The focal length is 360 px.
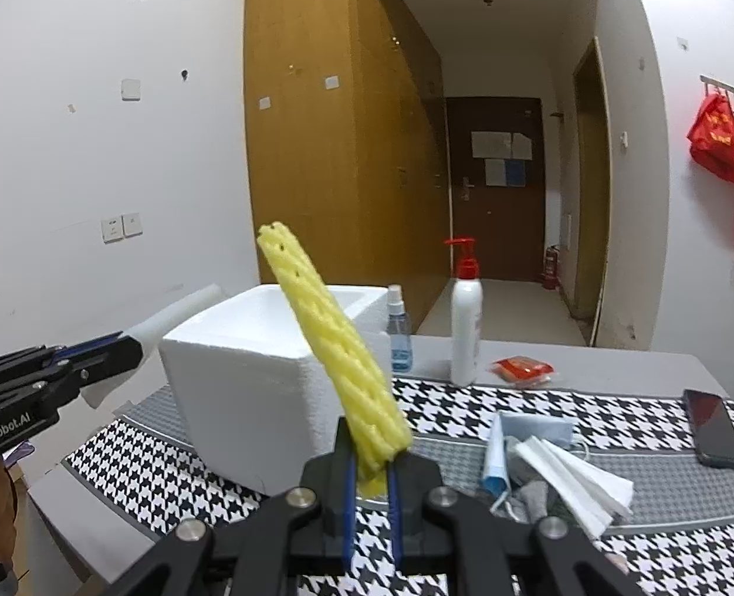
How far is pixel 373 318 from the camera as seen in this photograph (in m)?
0.344

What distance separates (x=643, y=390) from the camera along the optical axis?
1.325 ft

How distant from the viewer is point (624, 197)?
4.782 feet

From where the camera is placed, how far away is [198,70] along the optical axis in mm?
1248

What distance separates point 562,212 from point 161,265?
11.444 feet

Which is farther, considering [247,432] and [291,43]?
[291,43]

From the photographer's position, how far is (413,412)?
429 millimetres

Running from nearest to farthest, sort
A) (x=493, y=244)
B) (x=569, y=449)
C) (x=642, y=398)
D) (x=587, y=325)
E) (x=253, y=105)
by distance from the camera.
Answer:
(x=569, y=449) → (x=642, y=398) → (x=253, y=105) → (x=587, y=325) → (x=493, y=244)

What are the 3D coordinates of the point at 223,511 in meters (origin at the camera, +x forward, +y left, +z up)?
(0.281, 0.140, -0.202)

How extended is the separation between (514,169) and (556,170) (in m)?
0.461

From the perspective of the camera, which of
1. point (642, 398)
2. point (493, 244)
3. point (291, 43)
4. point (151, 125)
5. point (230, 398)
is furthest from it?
point (493, 244)

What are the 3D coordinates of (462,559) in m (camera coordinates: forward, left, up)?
(0.051, -0.017, -0.047)

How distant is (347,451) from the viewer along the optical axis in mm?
91

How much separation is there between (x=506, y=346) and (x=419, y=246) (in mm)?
2052

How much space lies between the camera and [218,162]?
147.1 cm

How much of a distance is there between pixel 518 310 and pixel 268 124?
7.949 ft

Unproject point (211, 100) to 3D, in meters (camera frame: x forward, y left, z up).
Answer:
(1.362, 0.704, 0.924)

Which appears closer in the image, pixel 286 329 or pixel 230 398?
pixel 230 398

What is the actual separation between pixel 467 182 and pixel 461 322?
3619mm

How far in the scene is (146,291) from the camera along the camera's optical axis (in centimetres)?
117.0

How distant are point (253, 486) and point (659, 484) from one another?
16.60 inches

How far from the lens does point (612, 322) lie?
1.657 metres

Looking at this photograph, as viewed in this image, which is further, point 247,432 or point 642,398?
point 642,398
